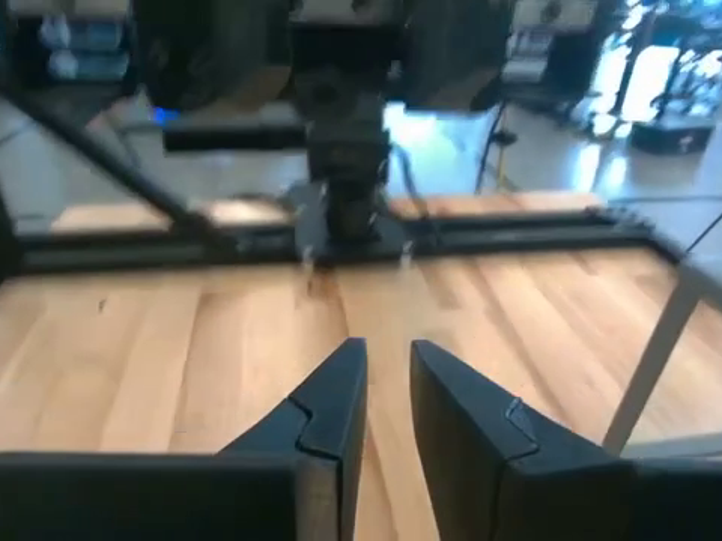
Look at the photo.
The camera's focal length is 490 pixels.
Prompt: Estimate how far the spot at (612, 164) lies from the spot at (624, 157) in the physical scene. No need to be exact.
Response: Close to 0.23 m.

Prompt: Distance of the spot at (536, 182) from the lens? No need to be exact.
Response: The camera is 3.18 m from the spot at (536, 182).

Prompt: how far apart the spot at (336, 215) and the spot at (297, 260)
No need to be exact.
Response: 0.06 m

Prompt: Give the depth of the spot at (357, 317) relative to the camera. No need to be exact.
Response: The camera is 0.45 m from the spot at (357, 317).

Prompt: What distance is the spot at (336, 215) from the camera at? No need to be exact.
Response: 0.52 m.

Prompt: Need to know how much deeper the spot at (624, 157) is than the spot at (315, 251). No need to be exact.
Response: Roughly 3.17 m.

